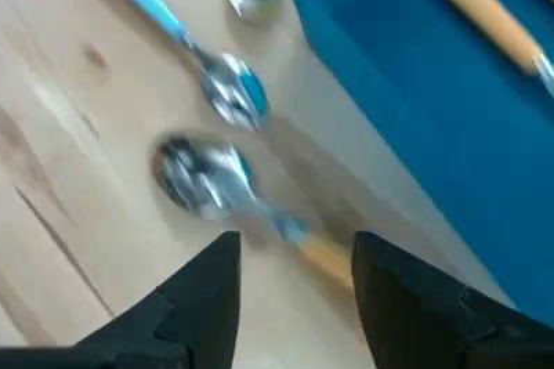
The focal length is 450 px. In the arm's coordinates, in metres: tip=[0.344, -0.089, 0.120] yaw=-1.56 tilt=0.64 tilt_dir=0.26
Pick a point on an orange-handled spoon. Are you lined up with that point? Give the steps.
Orange-handled spoon: pixel (225, 188)
Going straight down, the gripper lands at: (328, 274)
Gap right in the picture: about -0.051 m
Gap up in the picture: about 0.043 m
Picture right, in the arm's axes = (cos(yaw), sin(yaw)) = (cos(-1.56), sin(-1.56)) = (0.011, -1.000)
Picture up, in the arm's axes = (-sin(yaw), cos(yaw)) = (1.000, 0.011)
Move = gap right * picture right + gap up * picture up = -0.051 * (0.011, -1.000) + 0.043 * (1.000, 0.011) = (0.042, 0.051) m
Target = tip + move = (0.344, -0.089) + (0.042, 0.051) = (0.386, -0.038) m
Length of the move = sqrt(0.042^2 + 0.051^2) = 0.066 m
Lined up (within 0.02 m)? 0.066 >= 0.02, so no
